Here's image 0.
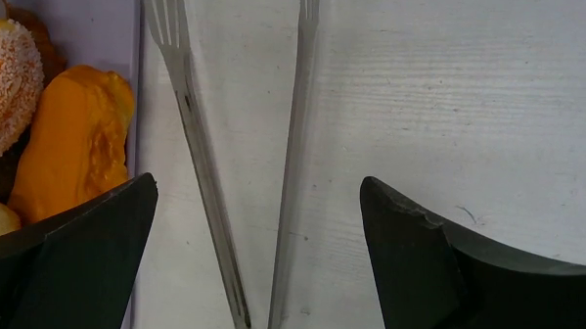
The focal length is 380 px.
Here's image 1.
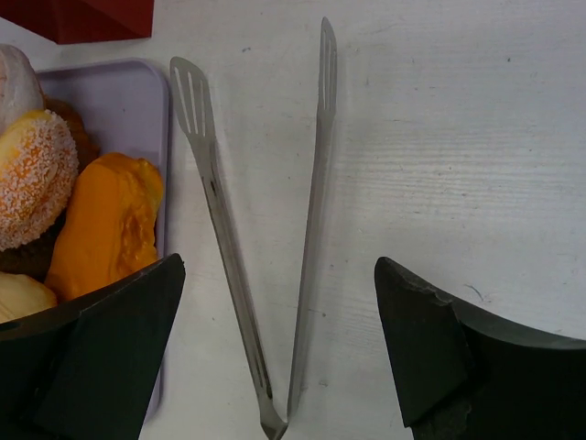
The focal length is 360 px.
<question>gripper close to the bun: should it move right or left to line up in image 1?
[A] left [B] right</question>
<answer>A</answer>
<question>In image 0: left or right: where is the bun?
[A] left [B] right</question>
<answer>A</answer>
